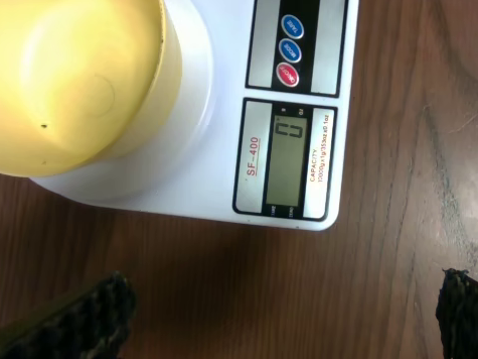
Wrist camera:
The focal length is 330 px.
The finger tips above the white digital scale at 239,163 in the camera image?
No.
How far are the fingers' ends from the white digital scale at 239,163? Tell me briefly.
Right now, the white digital scale at 239,163 is 109 millimeters from the gripper tips.
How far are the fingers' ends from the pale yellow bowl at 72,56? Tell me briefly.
Right now, the pale yellow bowl at 72,56 is 182 millimeters from the gripper tips.
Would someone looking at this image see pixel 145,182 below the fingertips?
No.
